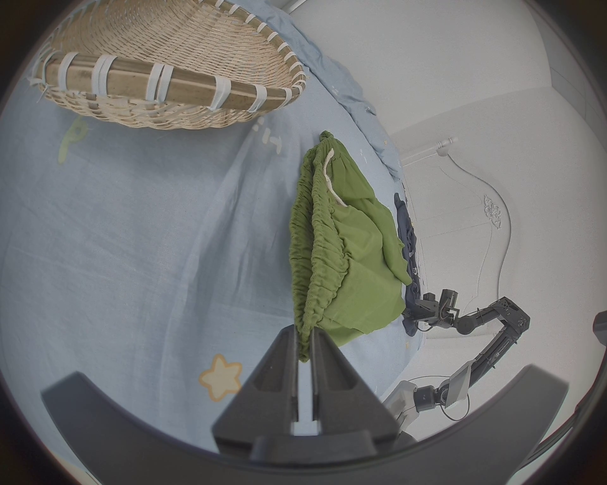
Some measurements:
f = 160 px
line length pixel (x=242, y=219) to pixel (x=367, y=348) (centimeters): 28.9
depth reading for pixel (x=169, y=200) (centimeters): 9.5
pixel (x=367, y=348) z distance from camera (centimeters): 24.9
extra depth of pixel (x=410, y=194) over pixel (x=176, y=347) (centimeters): 100.5
more remote of pixel (x=394, y=155) and pixel (x=242, y=219): pixel (x=394, y=155)
measured distance pixel (x=169, y=200) to pixel (x=410, y=194) (centimeters): 138.2
